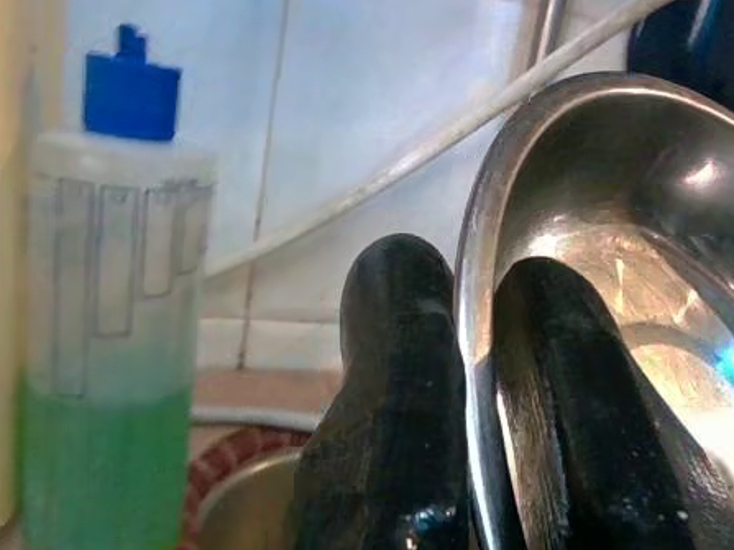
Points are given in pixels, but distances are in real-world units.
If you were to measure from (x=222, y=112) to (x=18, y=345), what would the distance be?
21.7cm

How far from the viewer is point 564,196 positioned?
0.152m

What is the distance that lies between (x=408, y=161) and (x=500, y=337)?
1.133 ft

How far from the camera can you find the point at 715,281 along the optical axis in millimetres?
184

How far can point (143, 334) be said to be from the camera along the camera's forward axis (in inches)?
9.89

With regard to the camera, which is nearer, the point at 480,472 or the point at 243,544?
the point at 480,472

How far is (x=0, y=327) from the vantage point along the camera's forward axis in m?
0.243

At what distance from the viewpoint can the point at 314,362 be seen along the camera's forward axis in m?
0.493

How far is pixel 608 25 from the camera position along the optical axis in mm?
342

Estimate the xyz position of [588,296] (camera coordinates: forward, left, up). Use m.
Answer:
(0.087, -0.030, -0.003)

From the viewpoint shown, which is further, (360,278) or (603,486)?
(360,278)

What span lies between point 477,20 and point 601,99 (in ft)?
1.122

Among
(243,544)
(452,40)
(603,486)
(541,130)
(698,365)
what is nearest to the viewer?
(603,486)

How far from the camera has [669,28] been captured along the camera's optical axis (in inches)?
17.77

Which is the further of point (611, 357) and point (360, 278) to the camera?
point (360, 278)

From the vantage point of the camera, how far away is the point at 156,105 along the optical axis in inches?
9.56

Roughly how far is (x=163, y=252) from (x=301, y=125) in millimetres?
215

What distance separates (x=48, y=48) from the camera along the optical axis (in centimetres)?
24.7

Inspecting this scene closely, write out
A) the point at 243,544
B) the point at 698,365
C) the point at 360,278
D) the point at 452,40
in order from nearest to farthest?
the point at 360,278
the point at 698,365
the point at 243,544
the point at 452,40

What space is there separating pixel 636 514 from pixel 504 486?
18 mm

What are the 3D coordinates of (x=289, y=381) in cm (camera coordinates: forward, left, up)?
(47.3, 5.4, -7.5)

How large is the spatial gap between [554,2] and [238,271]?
282 millimetres

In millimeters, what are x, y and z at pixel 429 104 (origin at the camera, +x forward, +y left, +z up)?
(456, -43, 120)
